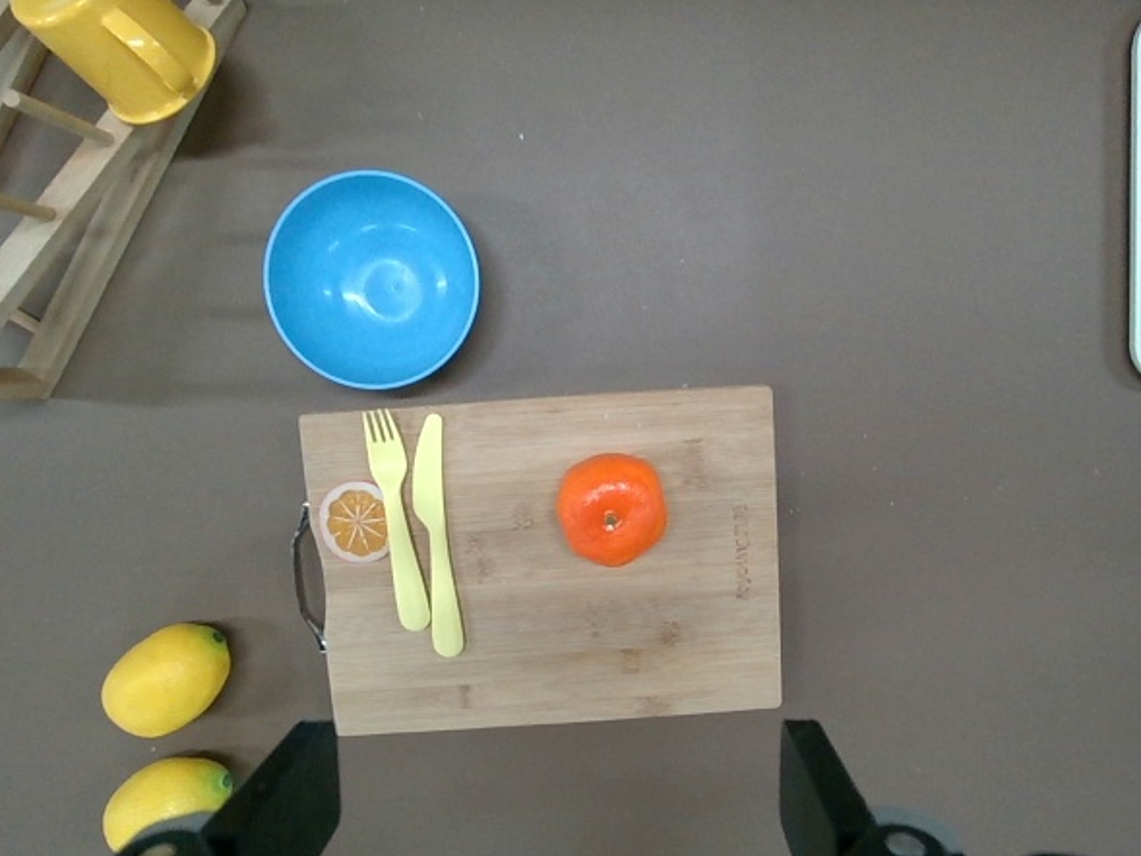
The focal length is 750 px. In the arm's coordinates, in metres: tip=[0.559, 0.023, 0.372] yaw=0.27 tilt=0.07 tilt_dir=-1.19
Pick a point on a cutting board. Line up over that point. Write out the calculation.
Cutting board: pixel (574, 640)
Going straight down, the gripper lands at: (589, 470)
Gap right in the picture ≈ -0.014 m
Gap up in the picture ≈ -0.131 m
Picture right, in the arm's axes = (cos(yaw), sin(yaw)) = (cos(0.27), sin(0.27)) = (0.964, 0.267)
Picture up, in the arm's axes = (-sin(yaw), cos(yaw)) = (-0.267, 0.964)
Move = gap right × picture right + gap up × picture up = -0.014 × (0.964, 0.267) + (-0.131) × (-0.267, 0.964) = (0.021, -0.130) m
Goal = tip + move = (0.559, 0.023) + (0.021, -0.130) = (0.580, -0.107) m
Distance to move = √(0.021² + (-0.130)²) = 0.132 m
Already lined up (within 0.02 m)? 0.132 ≥ 0.02, so no
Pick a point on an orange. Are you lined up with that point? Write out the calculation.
Orange: pixel (609, 508)
Going straight down, the gripper lands at: (589, 470)
Gap right in the picture ≈ 0.013 m
Gap up in the picture ≈ -0.021 m
Picture right, in the arm's axes = (cos(yaw), sin(yaw)) = (cos(0.27), sin(0.27)) = (0.964, 0.267)
Picture up, in the arm's axes = (-sin(yaw), cos(yaw)) = (-0.267, 0.964)
Move = gap right × picture right + gap up × picture up = 0.013 × (0.964, 0.267) + (-0.021) × (-0.267, 0.964) = (0.018, -0.017) m
Goal = tip + move = (0.559, 0.023) + (0.018, -0.017) = (0.577, 0.006) m
Distance to move = √(0.018² + (-0.017)²) = 0.025 m
Lined up (within 0.02 m)? 0.025 ≥ 0.02, so no
